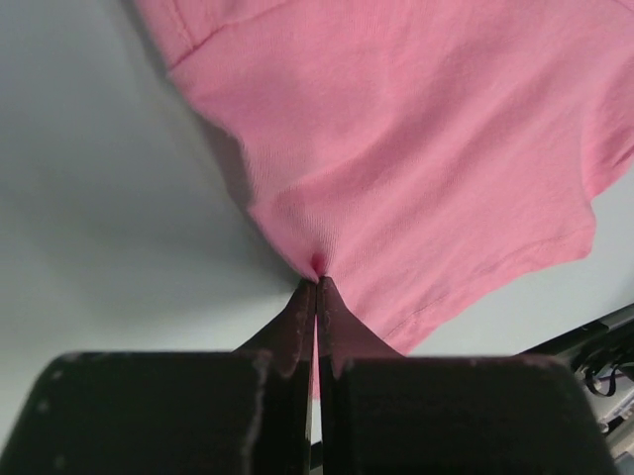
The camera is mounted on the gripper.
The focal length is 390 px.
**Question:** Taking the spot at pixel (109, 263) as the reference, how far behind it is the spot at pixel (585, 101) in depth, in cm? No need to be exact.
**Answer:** 5

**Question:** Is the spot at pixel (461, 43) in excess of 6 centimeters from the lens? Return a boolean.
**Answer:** True

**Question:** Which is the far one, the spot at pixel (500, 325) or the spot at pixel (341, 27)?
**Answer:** spot at pixel (500, 325)

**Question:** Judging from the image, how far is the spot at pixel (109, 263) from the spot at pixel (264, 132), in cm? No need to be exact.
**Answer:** 6

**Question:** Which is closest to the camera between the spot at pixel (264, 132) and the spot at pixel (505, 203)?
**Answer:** spot at pixel (264, 132)

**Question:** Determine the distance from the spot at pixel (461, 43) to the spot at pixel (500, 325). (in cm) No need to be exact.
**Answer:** 21

